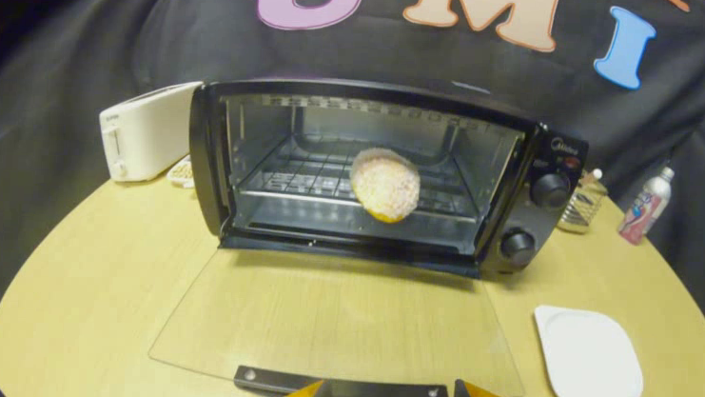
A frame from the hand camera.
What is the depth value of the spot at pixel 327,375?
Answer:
The camera is 184 mm from the spot at pixel 327,375.
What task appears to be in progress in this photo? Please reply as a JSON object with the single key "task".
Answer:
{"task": "placing a food item into, or removing it from, an open toaster oven"}
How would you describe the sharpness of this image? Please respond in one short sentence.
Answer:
The image is somewhat soft and lacks fine detail.
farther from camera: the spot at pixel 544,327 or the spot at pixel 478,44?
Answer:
The spot at pixel 478,44 is farther.
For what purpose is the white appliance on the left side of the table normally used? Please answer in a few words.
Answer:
Toasting slices of bread.
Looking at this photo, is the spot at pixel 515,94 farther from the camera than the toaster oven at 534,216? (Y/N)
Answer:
Y
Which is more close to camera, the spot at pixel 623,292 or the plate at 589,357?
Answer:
The plate at 589,357 sits closer.
